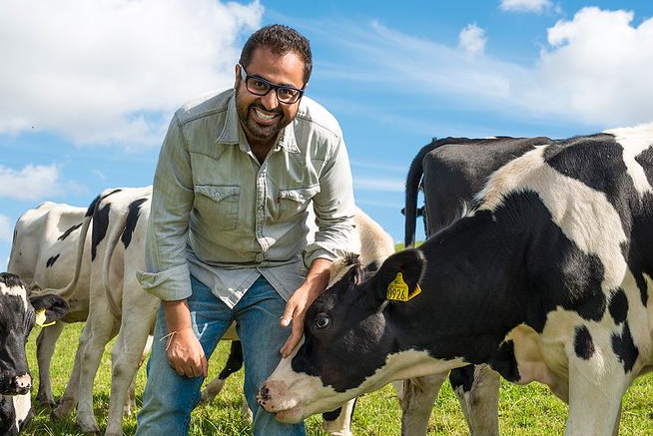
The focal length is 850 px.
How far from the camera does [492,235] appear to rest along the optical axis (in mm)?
4662

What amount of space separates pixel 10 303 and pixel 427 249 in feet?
14.1

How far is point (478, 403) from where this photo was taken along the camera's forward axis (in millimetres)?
5944

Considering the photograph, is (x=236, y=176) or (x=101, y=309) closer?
(x=236, y=176)

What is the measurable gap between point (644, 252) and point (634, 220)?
18 cm

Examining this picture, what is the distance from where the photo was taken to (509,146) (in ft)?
21.5

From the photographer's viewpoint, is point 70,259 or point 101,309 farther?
point 70,259

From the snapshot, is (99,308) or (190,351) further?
(99,308)

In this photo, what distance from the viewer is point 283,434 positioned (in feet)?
14.9

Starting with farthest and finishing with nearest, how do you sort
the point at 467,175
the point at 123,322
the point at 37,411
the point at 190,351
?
the point at 37,411
the point at 123,322
the point at 467,175
the point at 190,351

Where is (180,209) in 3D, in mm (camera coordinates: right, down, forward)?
(-792, -49, 4623)

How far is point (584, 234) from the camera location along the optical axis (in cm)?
446

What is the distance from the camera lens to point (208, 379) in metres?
11.9

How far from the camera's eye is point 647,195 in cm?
464

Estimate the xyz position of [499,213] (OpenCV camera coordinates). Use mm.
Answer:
(957, -28, 4706)

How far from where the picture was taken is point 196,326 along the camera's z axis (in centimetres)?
463

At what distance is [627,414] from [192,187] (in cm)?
592

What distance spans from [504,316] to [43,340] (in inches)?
328

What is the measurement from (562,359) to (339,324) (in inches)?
47.4

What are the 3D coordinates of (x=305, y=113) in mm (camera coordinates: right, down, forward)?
(-116, -566, 4615)

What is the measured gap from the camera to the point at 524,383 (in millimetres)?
4856

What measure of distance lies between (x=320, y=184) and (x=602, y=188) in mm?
1538

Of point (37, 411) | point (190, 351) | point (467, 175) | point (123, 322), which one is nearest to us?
point (190, 351)
